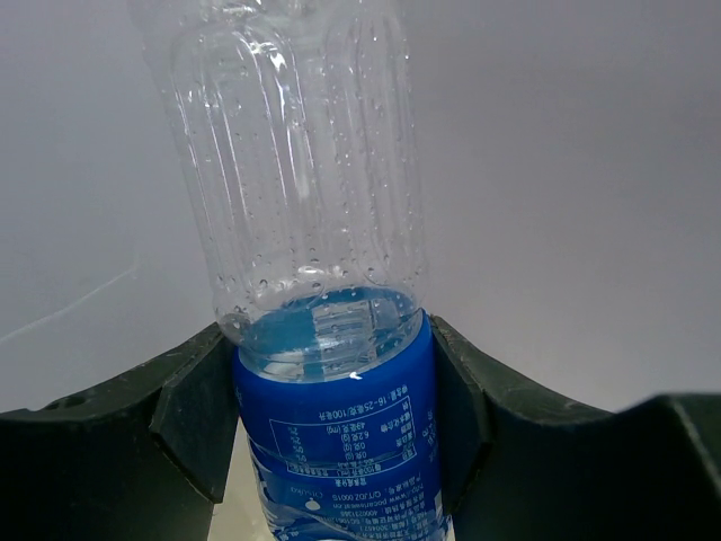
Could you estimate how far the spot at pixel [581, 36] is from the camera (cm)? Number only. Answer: 26.7
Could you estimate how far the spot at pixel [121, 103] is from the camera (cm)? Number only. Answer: 19.9
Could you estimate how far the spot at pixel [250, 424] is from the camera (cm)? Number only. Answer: 10.8
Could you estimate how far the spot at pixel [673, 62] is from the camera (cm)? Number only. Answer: 24.8
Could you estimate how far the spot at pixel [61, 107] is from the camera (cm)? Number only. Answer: 18.2
